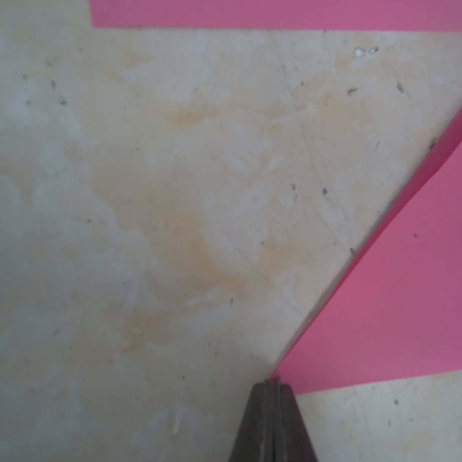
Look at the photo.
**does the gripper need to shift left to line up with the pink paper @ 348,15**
no

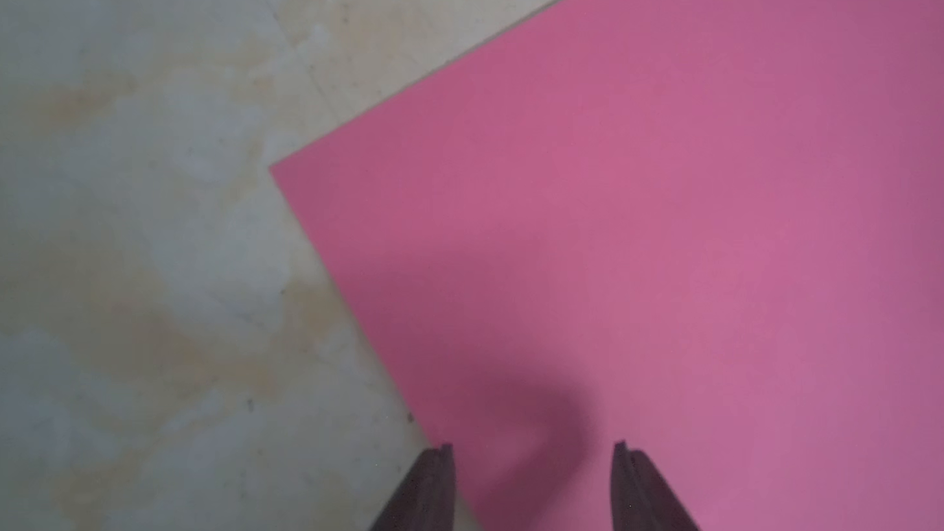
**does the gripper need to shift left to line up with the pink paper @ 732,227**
no

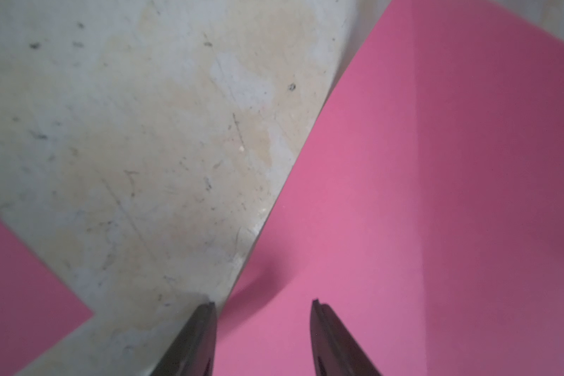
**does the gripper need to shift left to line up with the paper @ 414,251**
no

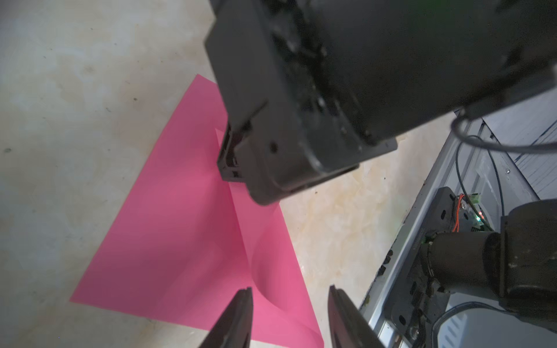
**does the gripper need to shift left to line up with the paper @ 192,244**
yes

